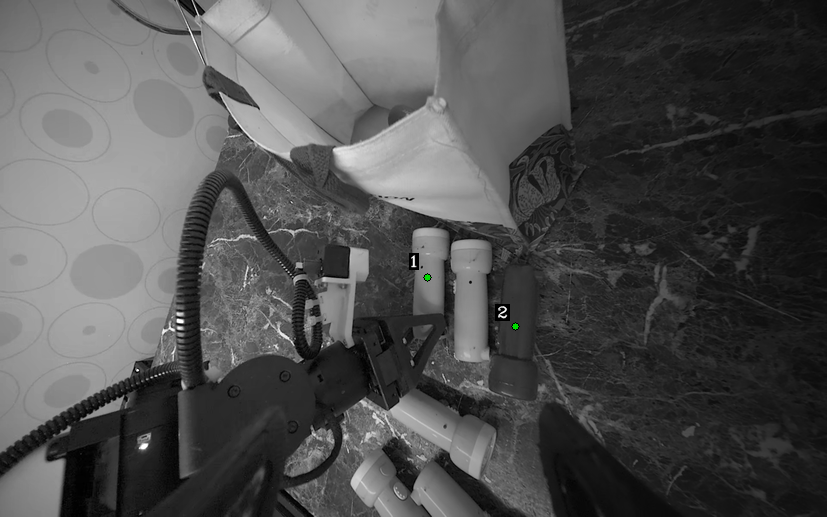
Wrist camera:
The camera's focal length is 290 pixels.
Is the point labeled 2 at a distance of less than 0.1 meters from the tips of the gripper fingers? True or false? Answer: False
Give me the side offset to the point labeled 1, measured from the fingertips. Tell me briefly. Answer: 0.016 meters right, roughly.
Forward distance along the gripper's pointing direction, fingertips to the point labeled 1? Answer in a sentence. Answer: The point labeled 1 is 0.225 meters ahead.
